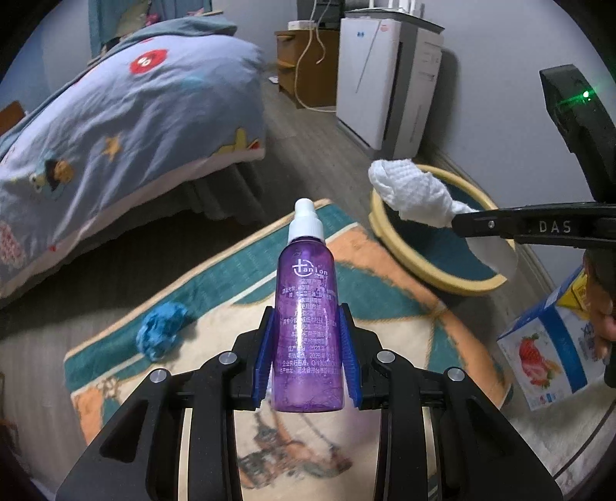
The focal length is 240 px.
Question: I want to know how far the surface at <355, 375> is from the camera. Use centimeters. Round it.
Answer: approx. 7cm

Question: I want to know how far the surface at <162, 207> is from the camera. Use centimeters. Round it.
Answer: approx. 43cm

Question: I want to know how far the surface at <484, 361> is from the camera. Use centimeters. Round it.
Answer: approx. 21cm

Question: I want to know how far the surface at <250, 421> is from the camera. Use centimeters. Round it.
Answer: approx. 19cm

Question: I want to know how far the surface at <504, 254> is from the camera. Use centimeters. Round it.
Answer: approx. 14cm

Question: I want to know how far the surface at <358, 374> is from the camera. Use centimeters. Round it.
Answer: approx. 7cm

